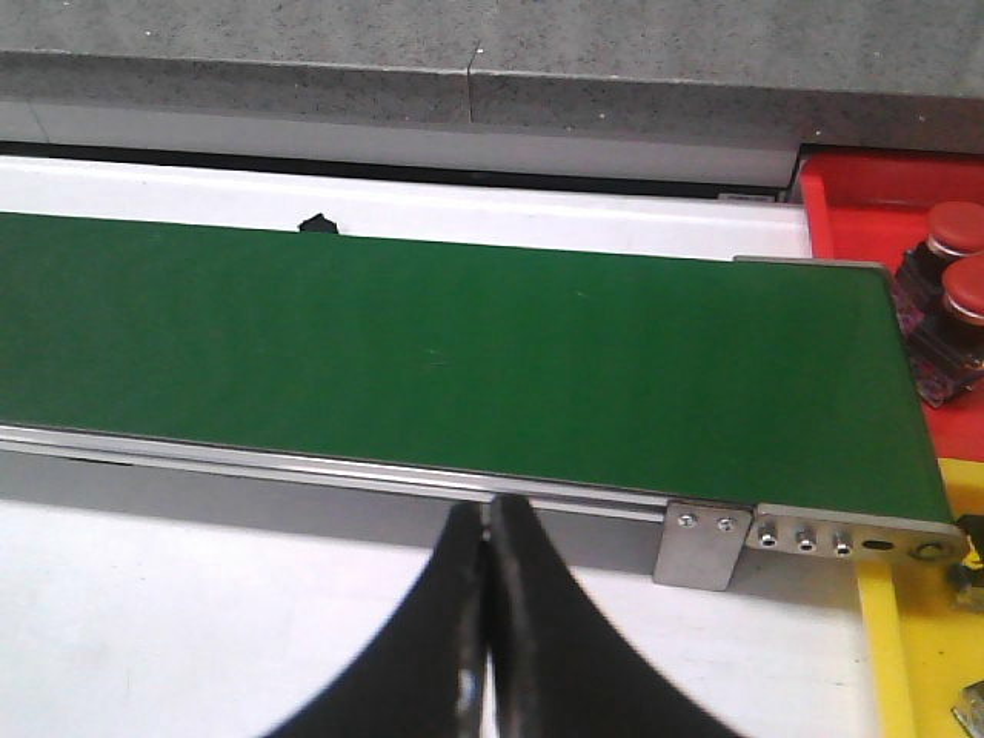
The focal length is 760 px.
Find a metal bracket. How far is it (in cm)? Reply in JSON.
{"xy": [704, 541], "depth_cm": 32.2}
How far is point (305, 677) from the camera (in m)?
0.334
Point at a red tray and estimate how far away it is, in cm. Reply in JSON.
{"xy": [860, 192], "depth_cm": 52.2}
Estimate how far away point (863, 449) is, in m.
0.319
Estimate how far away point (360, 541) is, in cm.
37.8
